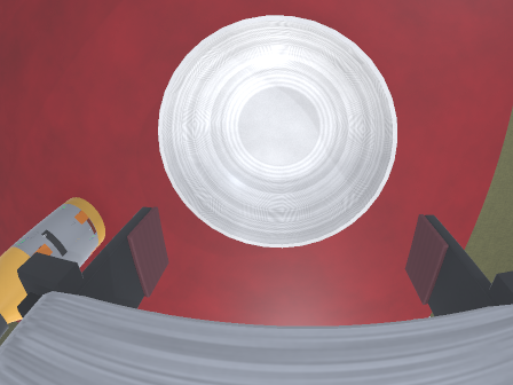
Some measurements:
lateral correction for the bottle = left
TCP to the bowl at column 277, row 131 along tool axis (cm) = 13.8
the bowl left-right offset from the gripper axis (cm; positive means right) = -0.9
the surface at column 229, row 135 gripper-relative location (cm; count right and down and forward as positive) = -4.6, -0.3, +13.7
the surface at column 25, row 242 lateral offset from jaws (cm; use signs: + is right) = -21.9
